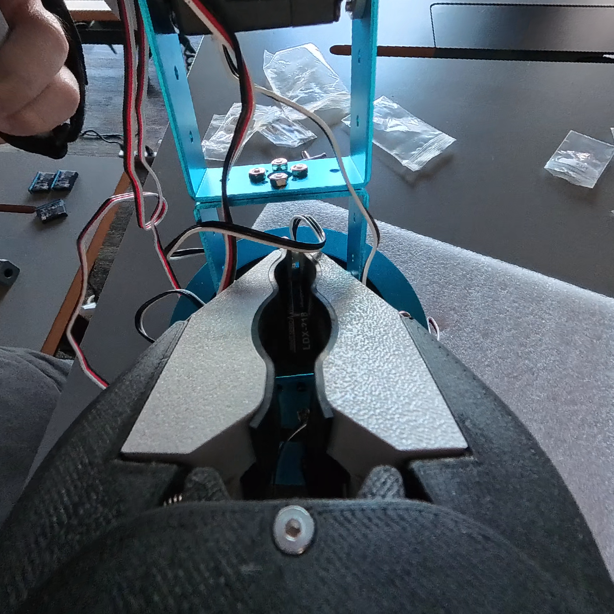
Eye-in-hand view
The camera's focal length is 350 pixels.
Question: What's the range from the camera to the point at <64, 505>?
Options: 0.125 metres | 0.058 metres
Answer: 0.058 metres

Question: whats closer to the camera the point at <163, 280> or the point at <457, 148>
Options: the point at <457, 148> | the point at <163, 280>
Answer: the point at <163, 280>

Question: From the camera, how far is the point at <409, 111>?
Options: 0.340 metres | 0.743 metres
Answer: 0.340 metres

Question: How far is the point at <267, 102> from where the picture was taken?
Options: 0.756 metres | 1.647 metres | 0.347 metres
Answer: 0.347 metres

Question: If you stretched a string from the point at <233, 112> straight to the point at <163, 280>, how long would it be?
Options: 0.120 metres | 0.188 metres | 0.293 metres
Answer: 0.188 metres

